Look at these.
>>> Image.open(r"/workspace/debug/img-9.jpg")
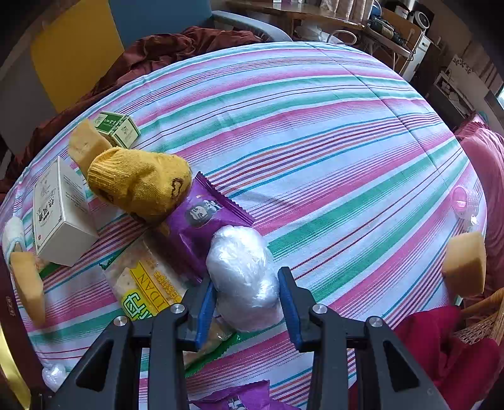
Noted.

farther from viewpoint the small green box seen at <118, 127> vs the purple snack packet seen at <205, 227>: small green box
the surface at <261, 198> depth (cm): 15.6
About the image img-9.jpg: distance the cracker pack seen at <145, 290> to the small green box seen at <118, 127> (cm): 16.4
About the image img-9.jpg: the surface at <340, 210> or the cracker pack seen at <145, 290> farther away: surface at <340, 210>
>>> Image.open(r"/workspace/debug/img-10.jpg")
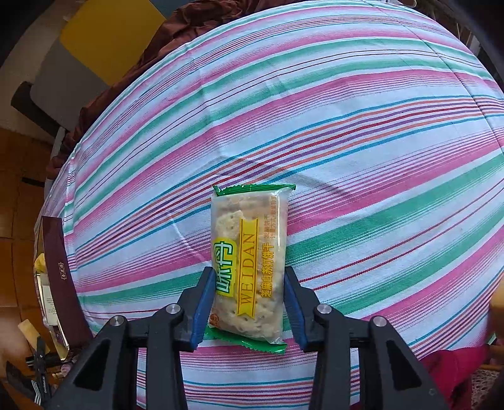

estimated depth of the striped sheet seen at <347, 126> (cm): 12.8
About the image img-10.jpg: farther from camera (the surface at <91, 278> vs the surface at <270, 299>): surface at <91, 278>
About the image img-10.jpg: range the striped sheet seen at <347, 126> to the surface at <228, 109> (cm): 11.1
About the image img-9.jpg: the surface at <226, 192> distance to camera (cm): 15.9
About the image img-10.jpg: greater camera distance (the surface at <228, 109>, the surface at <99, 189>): surface at <99, 189>
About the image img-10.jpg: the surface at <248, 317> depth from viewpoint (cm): 10.9
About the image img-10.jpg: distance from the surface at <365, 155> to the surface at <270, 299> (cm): 12.4
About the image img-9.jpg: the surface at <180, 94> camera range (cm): 20.6
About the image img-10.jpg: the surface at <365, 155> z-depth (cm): 12.2
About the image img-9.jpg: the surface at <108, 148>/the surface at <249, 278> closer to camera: surface at <249, 278>
